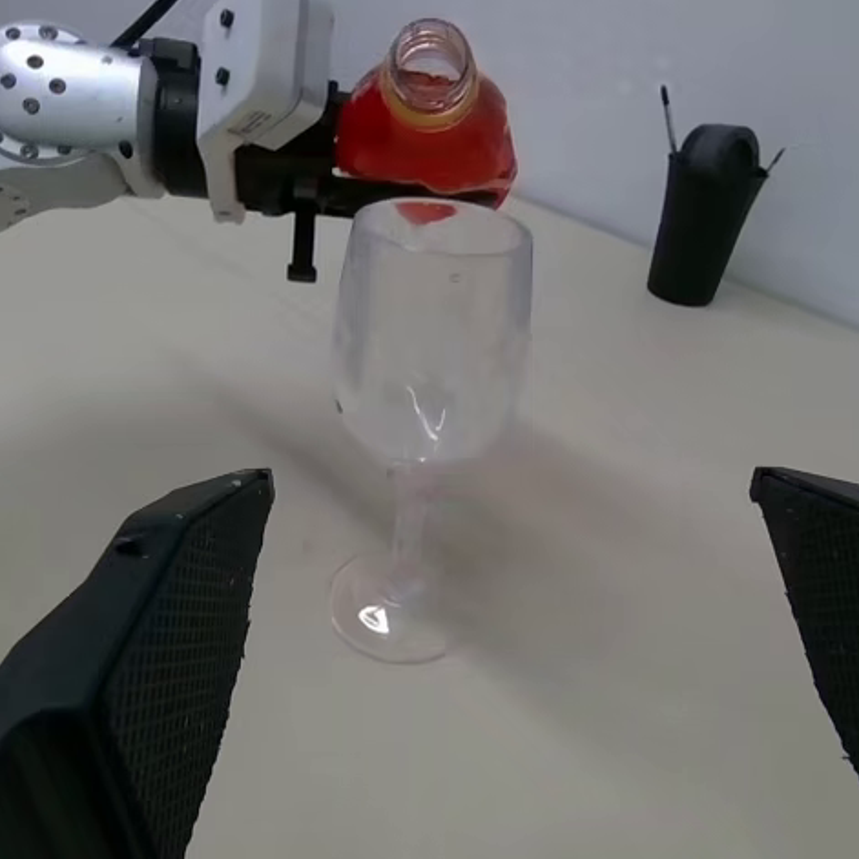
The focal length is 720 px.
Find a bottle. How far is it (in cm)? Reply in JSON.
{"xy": [422, 121], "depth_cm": 24.8}
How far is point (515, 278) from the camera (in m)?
0.240
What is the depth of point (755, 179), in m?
0.581
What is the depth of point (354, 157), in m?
0.268
